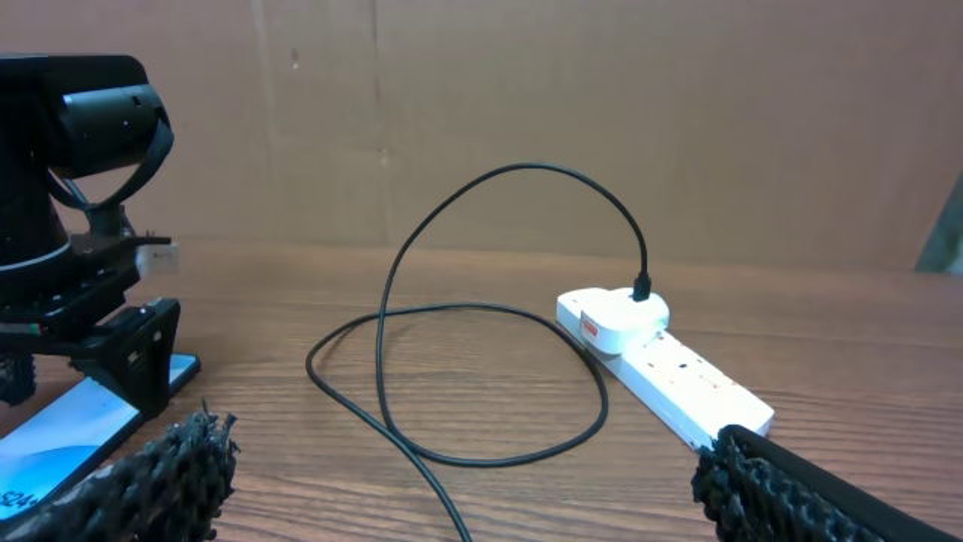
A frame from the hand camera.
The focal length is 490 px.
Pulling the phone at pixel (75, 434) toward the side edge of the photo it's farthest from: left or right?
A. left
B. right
B
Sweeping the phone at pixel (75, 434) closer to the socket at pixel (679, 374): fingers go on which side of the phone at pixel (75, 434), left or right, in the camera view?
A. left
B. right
A
